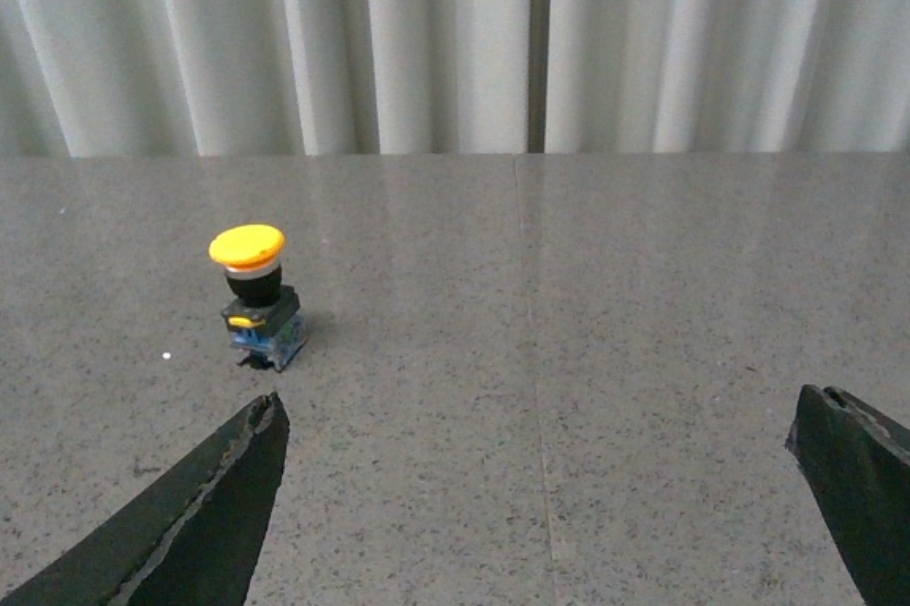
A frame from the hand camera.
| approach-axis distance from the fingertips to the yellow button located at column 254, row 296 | 20.6 centimetres. |
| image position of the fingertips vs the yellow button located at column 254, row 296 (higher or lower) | Lower. |
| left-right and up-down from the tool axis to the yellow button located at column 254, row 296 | Left 12.4 centimetres; down 11.1 centimetres. |
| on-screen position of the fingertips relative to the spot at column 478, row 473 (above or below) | Above. |
